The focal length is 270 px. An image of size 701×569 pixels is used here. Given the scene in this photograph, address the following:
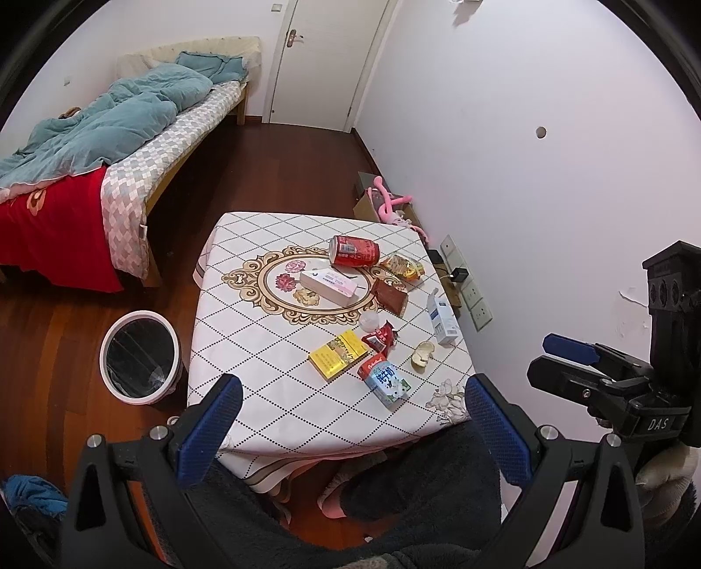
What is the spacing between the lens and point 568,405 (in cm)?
53.4

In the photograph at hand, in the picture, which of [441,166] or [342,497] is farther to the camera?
[441,166]

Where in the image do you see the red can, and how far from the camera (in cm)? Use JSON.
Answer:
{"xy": [354, 251], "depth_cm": 58.3}

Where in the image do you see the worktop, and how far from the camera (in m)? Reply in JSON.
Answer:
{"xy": [246, 350], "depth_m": 0.435}

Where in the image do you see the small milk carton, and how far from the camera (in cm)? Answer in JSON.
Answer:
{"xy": [388, 382], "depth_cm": 43.8}

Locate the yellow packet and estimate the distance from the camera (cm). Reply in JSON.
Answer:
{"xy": [338, 353], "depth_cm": 46.9}

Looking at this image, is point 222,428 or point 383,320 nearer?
point 222,428

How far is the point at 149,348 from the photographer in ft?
2.09

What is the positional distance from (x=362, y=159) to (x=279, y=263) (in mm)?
1893

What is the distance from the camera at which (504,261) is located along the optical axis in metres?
0.82

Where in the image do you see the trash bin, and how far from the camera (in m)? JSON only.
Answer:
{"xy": [139, 357], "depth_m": 0.612}

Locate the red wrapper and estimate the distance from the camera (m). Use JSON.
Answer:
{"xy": [380, 339], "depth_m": 0.495}

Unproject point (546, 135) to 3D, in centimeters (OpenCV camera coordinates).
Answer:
(61.3, -51.3, 57.1)

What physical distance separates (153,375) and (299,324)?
610 millimetres

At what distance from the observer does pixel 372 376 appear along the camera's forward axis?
44.0cm

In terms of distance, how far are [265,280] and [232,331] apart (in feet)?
0.45

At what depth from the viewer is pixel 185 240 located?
1066mm

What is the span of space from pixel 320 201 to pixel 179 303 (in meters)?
1.00

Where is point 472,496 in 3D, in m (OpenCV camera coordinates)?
(0.180, 0.302, 0.294)

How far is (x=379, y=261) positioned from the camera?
66.3 cm

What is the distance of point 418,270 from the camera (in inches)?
24.38

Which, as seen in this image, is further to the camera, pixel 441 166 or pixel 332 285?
pixel 441 166

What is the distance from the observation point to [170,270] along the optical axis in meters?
0.95
